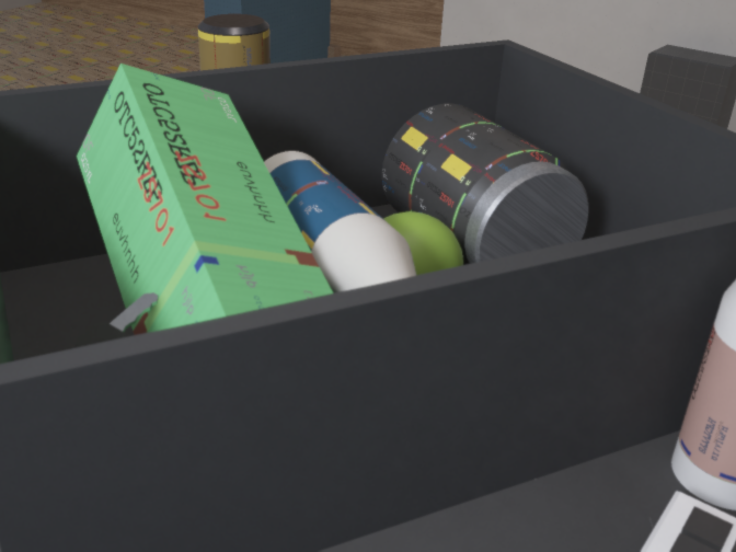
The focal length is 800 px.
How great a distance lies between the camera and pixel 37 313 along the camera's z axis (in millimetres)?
475

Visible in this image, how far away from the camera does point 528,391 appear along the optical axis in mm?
346

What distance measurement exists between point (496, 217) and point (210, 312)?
0.667ft

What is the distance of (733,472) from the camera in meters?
0.36

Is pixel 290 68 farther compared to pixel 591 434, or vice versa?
pixel 290 68

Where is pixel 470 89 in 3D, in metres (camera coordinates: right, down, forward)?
(0.078, -0.142, 0.611)

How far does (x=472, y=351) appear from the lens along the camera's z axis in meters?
0.32

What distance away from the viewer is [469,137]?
50.6 centimetres

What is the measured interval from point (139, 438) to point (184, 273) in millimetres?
99

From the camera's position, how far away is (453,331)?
309mm

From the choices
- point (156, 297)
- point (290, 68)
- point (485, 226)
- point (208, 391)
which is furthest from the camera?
point (290, 68)

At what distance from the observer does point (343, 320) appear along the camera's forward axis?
281 millimetres

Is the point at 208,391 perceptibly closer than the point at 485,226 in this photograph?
Yes

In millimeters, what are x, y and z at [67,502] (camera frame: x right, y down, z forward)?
(-102, 77, 266)

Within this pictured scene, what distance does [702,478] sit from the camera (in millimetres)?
370

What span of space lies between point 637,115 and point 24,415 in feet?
1.31

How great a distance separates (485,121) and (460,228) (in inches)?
3.58
